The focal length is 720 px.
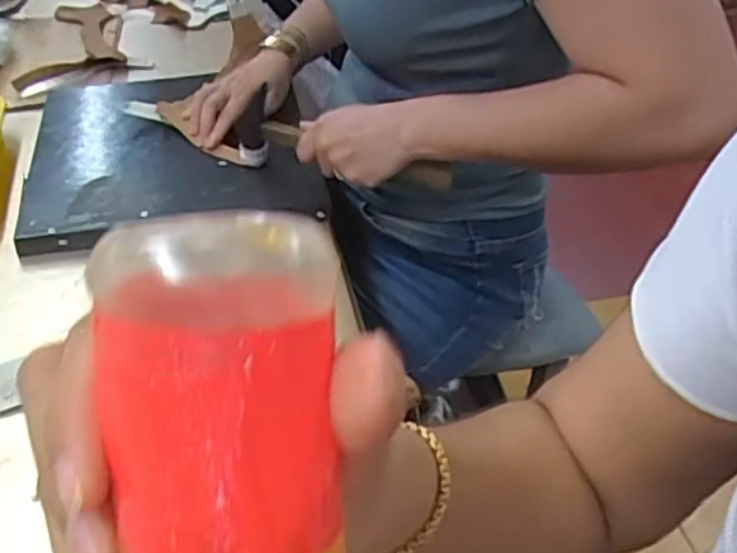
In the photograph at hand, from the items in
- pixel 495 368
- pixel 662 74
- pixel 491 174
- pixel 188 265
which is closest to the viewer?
pixel 188 265

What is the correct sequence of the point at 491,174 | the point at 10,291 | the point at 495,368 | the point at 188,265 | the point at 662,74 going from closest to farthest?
the point at 188,265 → the point at 662,74 → the point at 10,291 → the point at 491,174 → the point at 495,368

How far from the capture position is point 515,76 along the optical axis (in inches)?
25.27

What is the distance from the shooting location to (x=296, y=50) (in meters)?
0.81

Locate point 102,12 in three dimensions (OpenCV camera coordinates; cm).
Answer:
(-40.2, -40.1, 104.7)

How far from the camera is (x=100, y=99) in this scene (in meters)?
0.82

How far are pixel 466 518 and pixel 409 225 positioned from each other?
491 millimetres

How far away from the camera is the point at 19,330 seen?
0.57 meters

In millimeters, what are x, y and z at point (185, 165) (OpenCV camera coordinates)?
(-186, -113, 717)

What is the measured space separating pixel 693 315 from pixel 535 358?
1.953ft

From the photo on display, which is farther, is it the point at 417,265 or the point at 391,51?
the point at 417,265

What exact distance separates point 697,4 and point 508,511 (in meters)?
0.37

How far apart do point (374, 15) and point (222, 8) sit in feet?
1.71

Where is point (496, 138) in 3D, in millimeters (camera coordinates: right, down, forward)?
(95, -104, 565)

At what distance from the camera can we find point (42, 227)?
0.63 m

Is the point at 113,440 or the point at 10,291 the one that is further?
the point at 10,291

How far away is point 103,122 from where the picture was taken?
0.79 metres

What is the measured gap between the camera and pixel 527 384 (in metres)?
0.95

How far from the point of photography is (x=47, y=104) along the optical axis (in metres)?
0.83

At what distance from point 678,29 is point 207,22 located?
73.7 cm

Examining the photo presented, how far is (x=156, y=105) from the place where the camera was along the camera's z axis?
2.526 ft

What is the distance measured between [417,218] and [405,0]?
8.89 inches

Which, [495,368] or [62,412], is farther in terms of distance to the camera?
[495,368]
